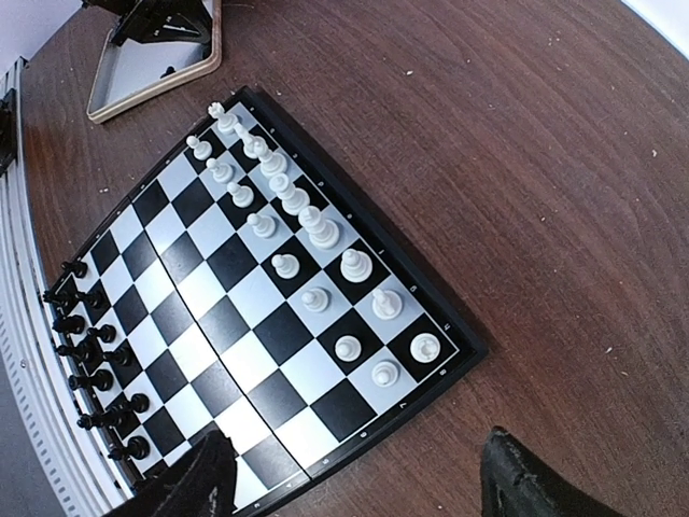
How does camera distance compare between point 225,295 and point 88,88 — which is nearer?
point 225,295

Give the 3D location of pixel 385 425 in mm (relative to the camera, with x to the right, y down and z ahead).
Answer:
(22, 106, 210)

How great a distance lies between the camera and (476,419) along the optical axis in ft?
0.708

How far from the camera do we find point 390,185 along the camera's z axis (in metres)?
0.258

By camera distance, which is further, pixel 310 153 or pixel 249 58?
pixel 249 58

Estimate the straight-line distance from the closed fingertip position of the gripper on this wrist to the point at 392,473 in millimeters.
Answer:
157

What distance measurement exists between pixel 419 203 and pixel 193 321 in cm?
18.2

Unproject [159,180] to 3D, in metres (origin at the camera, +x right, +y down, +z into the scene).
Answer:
(-0.160, -0.064, 0.276)

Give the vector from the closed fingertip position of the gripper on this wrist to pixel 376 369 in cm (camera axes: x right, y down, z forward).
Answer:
(1.4, 1.4, 12.1)

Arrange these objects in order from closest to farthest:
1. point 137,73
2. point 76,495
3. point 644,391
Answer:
1. point 644,391
2. point 76,495
3. point 137,73

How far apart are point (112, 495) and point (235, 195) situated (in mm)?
303

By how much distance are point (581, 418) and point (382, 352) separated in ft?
0.499

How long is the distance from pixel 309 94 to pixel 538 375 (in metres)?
0.279

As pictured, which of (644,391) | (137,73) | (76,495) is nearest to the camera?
(644,391)

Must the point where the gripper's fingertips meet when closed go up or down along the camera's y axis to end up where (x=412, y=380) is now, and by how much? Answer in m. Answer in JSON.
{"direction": "down", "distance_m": 0.022}

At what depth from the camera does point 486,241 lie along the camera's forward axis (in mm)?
239

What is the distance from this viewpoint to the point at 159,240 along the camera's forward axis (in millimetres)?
263

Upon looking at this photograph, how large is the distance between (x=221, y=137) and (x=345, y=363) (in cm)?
19.8

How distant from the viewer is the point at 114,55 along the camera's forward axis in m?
0.357

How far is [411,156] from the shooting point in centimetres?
26.1

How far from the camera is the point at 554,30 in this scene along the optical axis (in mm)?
266

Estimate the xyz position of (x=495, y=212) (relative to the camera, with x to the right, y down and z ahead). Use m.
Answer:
(0.102, -0.030, 0.242)

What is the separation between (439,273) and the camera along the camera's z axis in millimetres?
240

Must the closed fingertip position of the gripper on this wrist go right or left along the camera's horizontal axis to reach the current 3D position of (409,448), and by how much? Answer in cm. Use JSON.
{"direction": "right", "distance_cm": 3.8}

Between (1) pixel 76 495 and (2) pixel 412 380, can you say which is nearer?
(2) pixel 412 380

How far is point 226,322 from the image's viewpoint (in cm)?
24.0

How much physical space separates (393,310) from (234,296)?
0.109m
